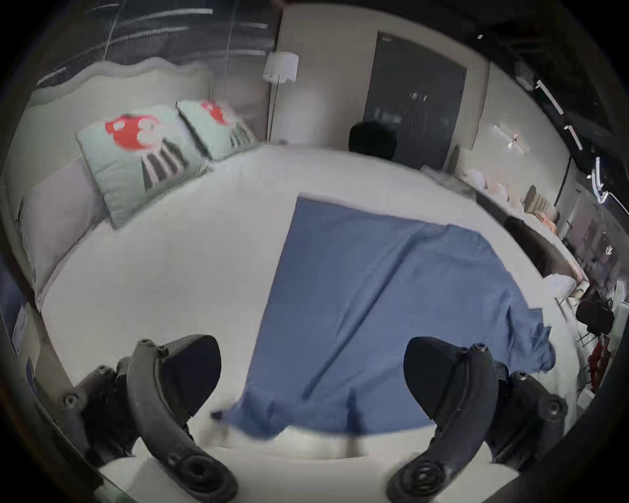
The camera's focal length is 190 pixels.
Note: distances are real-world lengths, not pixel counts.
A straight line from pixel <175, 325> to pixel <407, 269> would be 36 centimeters long.
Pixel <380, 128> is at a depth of 154 centimeters.
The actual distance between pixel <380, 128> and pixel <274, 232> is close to 186 centimeters.
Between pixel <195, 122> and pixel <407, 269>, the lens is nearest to pixel <407, 269>.
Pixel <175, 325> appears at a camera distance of 18 centimeters.
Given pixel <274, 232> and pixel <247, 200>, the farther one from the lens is pixel <247, 200>.
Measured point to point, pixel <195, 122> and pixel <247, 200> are 62 centimeters apart.
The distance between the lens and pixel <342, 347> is 19 centimeters.
